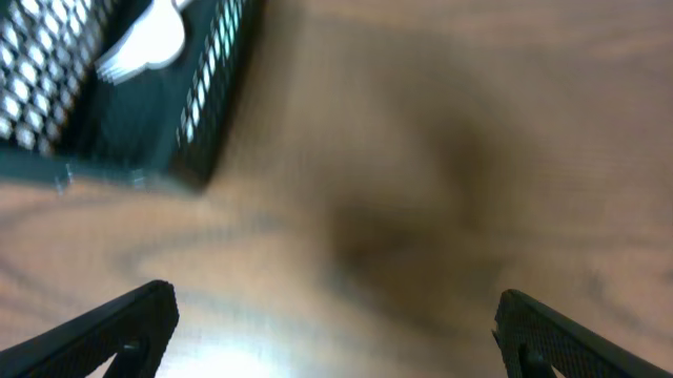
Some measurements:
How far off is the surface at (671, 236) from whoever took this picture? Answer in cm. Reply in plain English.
Around 23.6 cm.
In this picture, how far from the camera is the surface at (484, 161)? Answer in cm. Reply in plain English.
About 25.0 cm from the camera.
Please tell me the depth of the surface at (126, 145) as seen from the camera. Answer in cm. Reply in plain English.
About 24.3 cm from the camera.
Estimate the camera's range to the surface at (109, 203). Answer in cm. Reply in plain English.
It's 23.5 cm away.
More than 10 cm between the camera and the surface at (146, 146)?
yep
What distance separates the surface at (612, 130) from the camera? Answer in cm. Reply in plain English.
Close to 26.0 cm.
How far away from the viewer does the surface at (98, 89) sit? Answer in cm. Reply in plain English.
Maybe 25.5 cm.
